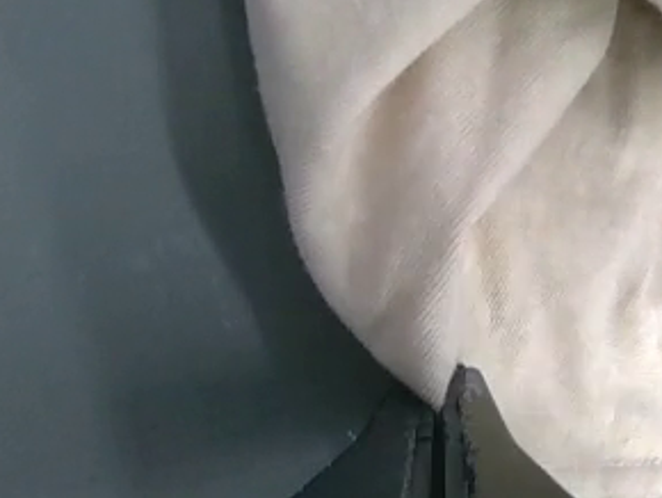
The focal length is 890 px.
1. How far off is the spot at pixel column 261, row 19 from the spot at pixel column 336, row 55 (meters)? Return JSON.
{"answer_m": 0.012}
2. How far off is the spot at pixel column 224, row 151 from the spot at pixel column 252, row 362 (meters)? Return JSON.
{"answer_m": 0.032}
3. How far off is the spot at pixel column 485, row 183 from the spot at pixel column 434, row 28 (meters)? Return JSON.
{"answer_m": 0.024}
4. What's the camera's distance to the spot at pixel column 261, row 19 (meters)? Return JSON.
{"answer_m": 0.122}
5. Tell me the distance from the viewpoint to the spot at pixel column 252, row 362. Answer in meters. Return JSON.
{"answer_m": 0.138}
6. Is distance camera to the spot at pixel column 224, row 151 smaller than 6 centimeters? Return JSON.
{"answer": false}
